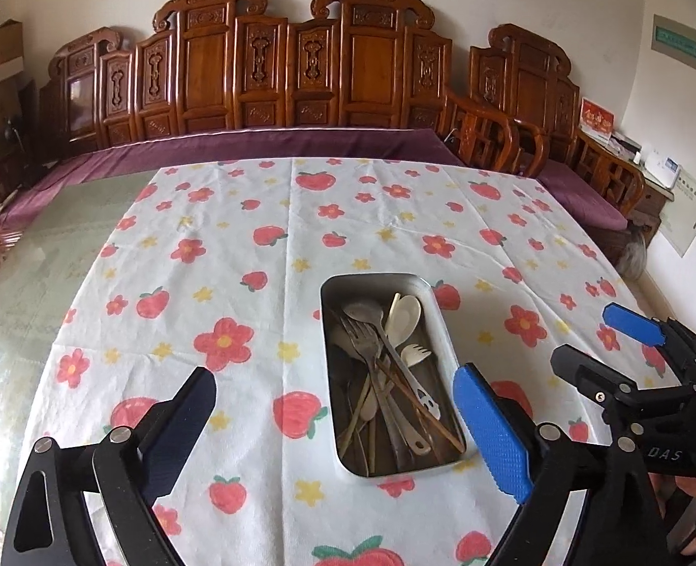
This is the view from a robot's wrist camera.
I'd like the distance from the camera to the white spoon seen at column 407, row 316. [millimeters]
around 352mm
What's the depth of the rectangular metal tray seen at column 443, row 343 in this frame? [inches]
around 11.9in
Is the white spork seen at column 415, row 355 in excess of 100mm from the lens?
yes
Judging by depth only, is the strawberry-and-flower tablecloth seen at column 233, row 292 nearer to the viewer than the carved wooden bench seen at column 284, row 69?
yes
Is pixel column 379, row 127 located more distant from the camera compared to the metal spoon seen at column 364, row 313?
yes
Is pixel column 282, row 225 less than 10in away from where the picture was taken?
no
